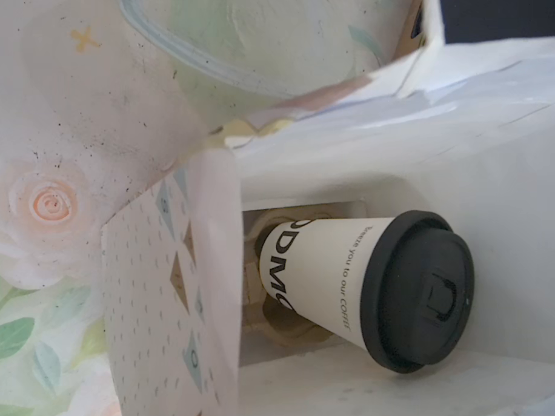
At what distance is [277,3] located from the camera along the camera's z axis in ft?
1.371

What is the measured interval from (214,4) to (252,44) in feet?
0.159

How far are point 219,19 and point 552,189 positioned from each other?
0.295m

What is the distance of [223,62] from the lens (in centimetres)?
38.0

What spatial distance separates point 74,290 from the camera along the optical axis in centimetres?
28.8

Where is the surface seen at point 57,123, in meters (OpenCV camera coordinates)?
(-0.175, -0.063, 0.303)

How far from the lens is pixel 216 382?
0.265ft

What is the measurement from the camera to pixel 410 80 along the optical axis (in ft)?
0.379

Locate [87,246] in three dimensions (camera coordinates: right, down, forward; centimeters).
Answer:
(-14.9, 2.8, 29.8)

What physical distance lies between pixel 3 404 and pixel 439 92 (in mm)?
315

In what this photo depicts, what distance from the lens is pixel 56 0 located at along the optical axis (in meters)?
0.319

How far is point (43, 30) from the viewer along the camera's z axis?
310 millimetres

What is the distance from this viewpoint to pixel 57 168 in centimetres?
29.7

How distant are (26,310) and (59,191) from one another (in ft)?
0.286

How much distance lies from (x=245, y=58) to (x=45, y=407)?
325 mm

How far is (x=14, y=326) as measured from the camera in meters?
0.266

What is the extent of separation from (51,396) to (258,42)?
13.33 inches

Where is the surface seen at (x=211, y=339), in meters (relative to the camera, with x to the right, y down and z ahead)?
(-0.015, 0.027, 0.086)
